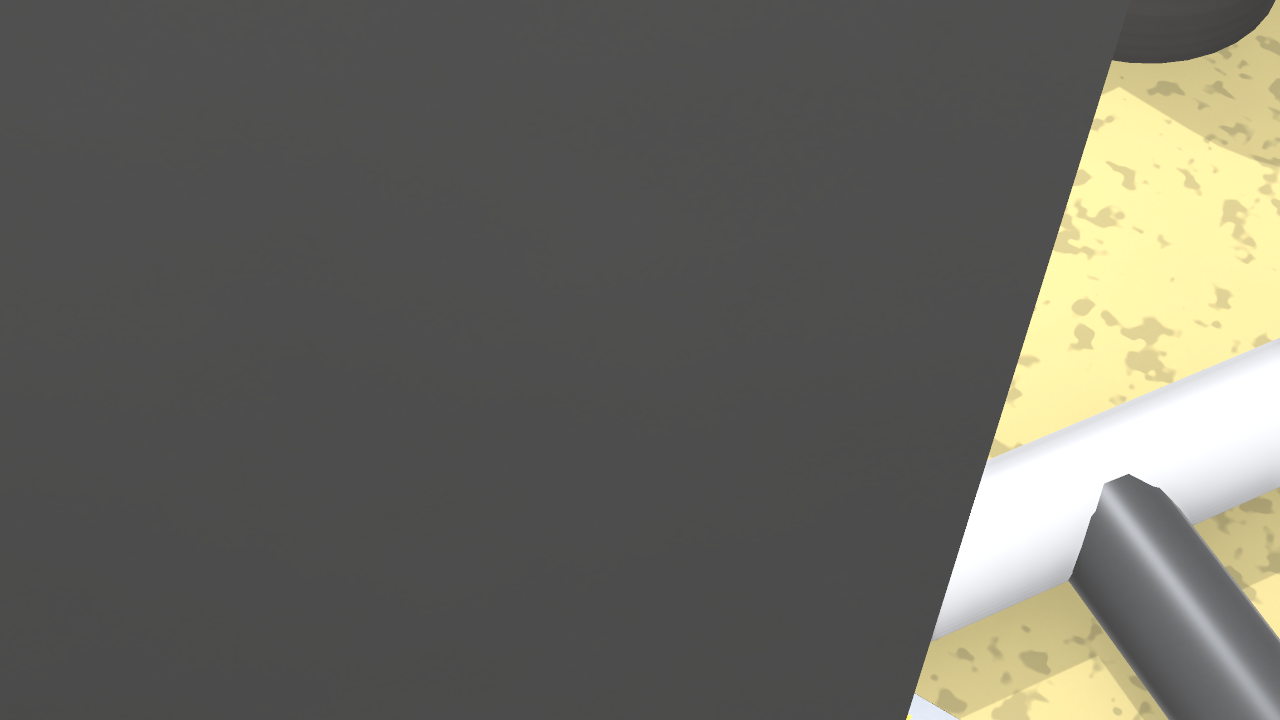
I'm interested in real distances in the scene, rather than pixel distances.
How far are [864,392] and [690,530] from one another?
1.16 inches

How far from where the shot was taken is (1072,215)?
1.753ft

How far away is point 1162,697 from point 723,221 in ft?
0.831

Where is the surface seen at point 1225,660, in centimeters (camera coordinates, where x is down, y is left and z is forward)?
(5.4, -10.4, 43.9)

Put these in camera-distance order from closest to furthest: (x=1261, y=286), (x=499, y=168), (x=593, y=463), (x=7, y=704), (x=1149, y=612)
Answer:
(x=499, y=168), (x=593, y=463), (x=7, y=704), (x=1149, y=612), (x=1261, y=286)

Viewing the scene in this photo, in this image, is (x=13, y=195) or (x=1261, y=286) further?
(x=1261, y=286)

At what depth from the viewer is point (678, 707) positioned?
29.2 centimetres

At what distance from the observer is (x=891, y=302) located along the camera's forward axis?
23.2cm

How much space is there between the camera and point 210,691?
28.7 centimetres

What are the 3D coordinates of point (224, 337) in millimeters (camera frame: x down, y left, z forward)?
(-2, 39, 233)

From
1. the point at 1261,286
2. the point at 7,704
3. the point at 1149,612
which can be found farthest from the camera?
the point at 1261,286

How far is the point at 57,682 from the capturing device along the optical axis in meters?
0.284

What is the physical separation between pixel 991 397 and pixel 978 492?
0.215 m

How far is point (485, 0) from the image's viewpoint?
19.9 centimetres

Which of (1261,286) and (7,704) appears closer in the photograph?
(7,704)

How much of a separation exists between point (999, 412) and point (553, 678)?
0.069 metres

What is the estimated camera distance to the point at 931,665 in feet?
1.521

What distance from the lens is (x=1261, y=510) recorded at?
1.608 feet

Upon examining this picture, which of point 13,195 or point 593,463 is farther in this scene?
point 593,463

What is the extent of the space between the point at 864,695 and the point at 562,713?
0.118 ft

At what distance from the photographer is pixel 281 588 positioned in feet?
0.883

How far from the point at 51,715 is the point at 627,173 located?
0.381 ft

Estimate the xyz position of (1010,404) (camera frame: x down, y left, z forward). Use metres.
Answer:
(0.009, -0.075, 0.502)
